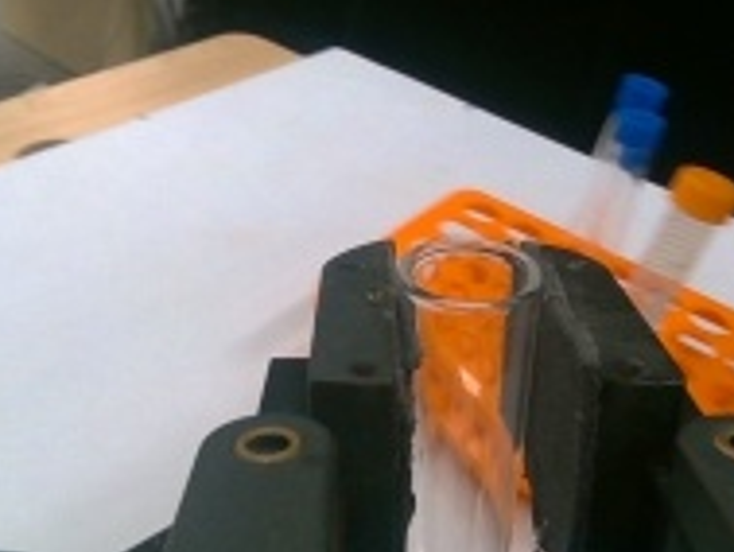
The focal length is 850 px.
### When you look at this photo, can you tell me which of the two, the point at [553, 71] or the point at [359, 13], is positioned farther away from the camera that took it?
the point at [359, 13]

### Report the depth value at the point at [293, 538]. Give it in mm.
61mm

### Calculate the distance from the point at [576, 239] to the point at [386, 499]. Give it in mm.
319mm

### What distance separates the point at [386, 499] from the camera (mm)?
83mm

